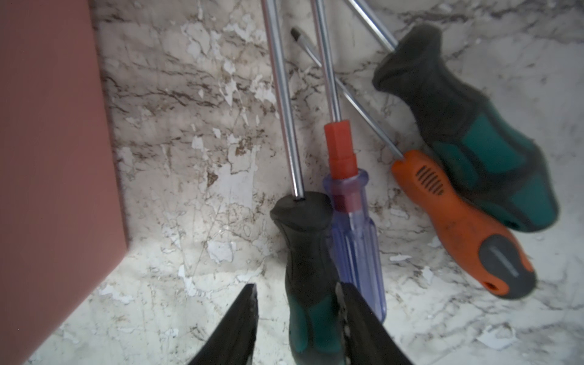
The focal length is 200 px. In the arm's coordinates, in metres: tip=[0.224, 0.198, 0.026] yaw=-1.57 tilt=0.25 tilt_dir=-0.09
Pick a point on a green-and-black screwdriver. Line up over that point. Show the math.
Green-and-black screwdriver: pixel (303, 240)
Spot straight below the gripper: (293, 298)
Error right in the picture ≈ 0.004 m
Error up in the picture ≈ 0.029 m
Picture right, in the arm's axes = (cos(yaw), sin(yaw)) = (cos(-1.57), sin(-1.57)) = (0.001, -1.000)
Picture up, in the arm's axes = (-sin(yaw), cos(yaw)) = (1.000, 0.001)
Move = error right × picture right + error up × picture up = 0.004 × (0.001, -1.000) + 0.029 × (1.000, 0.001) = (0.029, -0.004) m
Target = tip + move = (0.224, 0.198) + (0.029, -0.004) = (0.253, 0.194) m
Distance to move = √(0.029² + (-0.004)²) = 0.029 m
Already lined up (within 0.02 m)? 0.029 ≥ 0.02, so no
